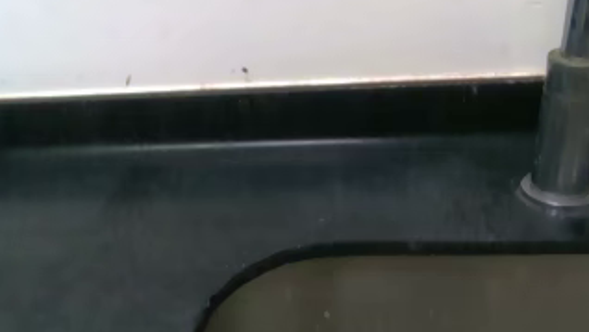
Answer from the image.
camera to point 73,193 distance pls
Measure in m.

0.458 m

camera to the faucet at 584,41 distance pls
Measure in m.

0.368 m

camera to point 193,286 distance pls
Measure in m.

0.353 m

camera to point 234,232 distance pls
Measure in m.

0.397 m

camera to point 19,41 distance pls
Measure in m.

0.497 m

camera to point 473,6 distance pls
Measure in m.

0.467 m

Does point 373,143 appear closer to the camera than point 588,56 in this picture?

no

